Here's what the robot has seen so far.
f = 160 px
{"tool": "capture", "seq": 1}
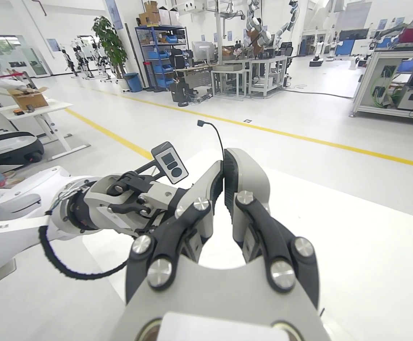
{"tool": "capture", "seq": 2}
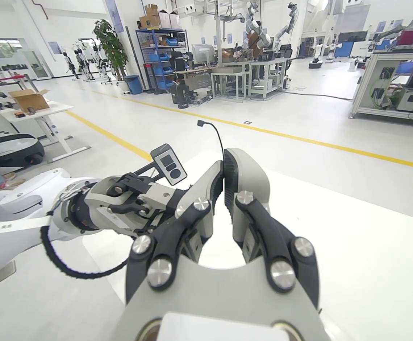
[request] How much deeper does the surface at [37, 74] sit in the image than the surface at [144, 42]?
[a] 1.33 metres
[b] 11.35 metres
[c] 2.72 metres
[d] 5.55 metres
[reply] [a] 1.33 metres
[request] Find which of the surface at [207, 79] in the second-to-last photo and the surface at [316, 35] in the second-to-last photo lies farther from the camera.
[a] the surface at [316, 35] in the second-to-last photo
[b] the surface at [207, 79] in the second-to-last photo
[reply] [a] the surface at [316, 35] in the second-to-last photo
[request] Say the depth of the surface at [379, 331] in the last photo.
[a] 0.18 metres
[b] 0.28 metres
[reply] [b] 0.28 metres
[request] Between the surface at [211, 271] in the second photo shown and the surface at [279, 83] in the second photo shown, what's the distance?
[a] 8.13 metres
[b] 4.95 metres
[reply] [b] 4.95 metres
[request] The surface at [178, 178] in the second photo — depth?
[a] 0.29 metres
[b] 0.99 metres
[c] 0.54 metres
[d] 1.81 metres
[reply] [a] 0.29 metres
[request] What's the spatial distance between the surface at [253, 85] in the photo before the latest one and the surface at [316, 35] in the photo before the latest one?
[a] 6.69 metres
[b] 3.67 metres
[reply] [b] 3.67 metres
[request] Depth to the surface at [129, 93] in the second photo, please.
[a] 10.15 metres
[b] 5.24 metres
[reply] [b] 5.24 metres
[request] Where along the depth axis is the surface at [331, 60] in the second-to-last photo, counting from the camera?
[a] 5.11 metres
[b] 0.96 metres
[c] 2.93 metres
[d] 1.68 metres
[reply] [a] 5.11 metres
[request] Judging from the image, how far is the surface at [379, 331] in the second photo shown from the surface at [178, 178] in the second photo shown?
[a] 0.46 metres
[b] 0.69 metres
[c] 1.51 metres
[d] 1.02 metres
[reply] [a] 0.46 metres
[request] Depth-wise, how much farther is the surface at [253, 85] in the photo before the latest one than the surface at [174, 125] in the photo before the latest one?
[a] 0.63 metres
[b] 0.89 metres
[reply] [b] 0.89 metres
